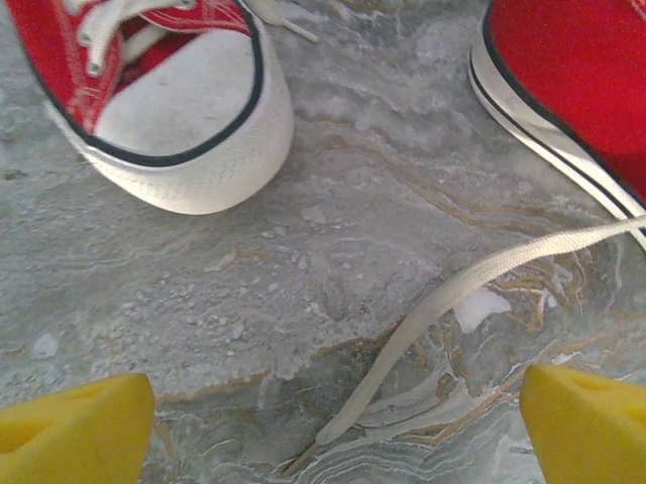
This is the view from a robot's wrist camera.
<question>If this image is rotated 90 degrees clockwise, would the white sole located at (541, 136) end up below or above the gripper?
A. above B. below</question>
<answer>B.</answer>
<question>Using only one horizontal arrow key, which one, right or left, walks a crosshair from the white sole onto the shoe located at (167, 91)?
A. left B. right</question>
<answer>A.</answer>
